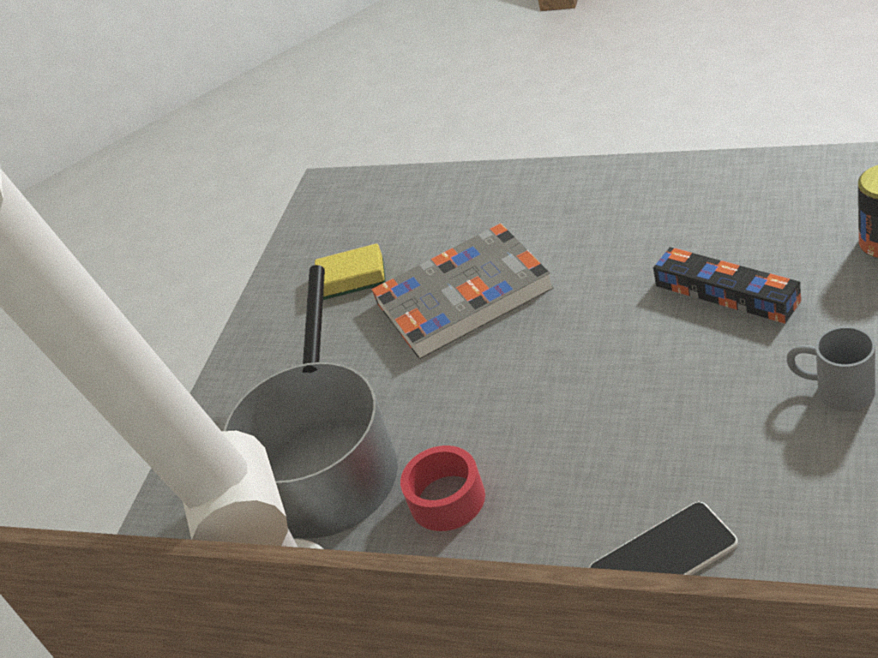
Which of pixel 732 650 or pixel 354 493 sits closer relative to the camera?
pixel 732 650

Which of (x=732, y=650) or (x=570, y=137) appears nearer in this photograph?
(x=732, y=650)

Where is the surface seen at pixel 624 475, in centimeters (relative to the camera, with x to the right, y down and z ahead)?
(22.5, 17.8, 148.8)

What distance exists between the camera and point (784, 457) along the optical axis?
4.755ft

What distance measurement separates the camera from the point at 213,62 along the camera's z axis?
408.5 centimetres

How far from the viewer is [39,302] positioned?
3.530 ft

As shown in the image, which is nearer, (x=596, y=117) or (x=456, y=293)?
(x=456, y=293)

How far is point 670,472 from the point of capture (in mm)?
1474

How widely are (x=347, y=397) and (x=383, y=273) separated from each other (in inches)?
11.89

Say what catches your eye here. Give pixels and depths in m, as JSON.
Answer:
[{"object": "mug", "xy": [841, 379], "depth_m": 1.440}, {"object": "sponge", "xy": [352, 271], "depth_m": 1.856}]

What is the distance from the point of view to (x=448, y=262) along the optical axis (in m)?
1.82

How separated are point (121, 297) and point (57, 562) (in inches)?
84.32

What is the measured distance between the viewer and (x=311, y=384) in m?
1.62

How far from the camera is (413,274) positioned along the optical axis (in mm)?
1816

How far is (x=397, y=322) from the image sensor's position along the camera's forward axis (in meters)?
1.75

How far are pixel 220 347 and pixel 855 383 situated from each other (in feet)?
3.01

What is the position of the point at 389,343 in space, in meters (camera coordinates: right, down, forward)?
(-0.071, 0.020, 1.765)

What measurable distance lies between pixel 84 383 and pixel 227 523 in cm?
23.4
